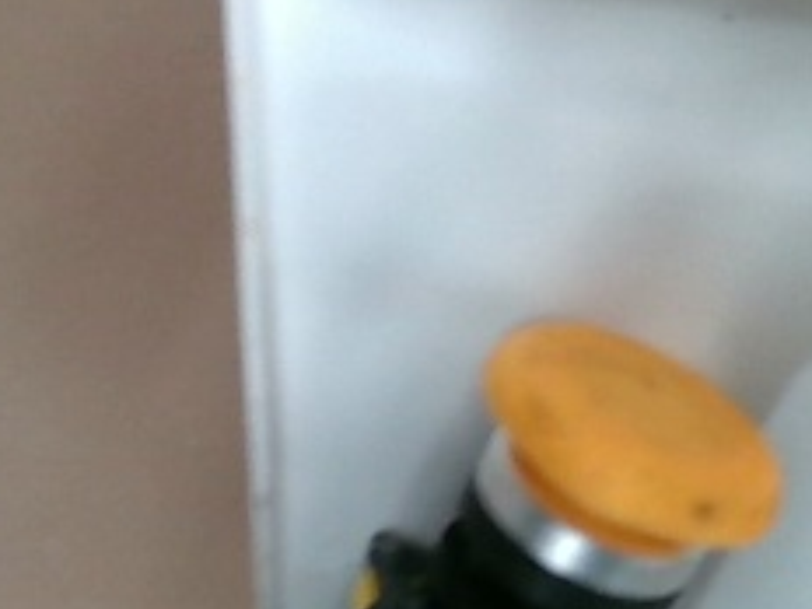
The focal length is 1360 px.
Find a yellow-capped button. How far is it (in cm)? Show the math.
Position in the image: (635, 449)
Endpoints: (488, 367), (769, 525)
Apparent size = sqrt((769 - 488)^2 + (525 - 367)^2) = 322 px
Physical size ≈ 3.7 cm
Depth = focal length * physical size / apparent size = 1360 * 3.7 / 322 = 15.6 cm
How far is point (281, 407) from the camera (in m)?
0.183
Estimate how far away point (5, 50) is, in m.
0.393
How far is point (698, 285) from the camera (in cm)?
16.8
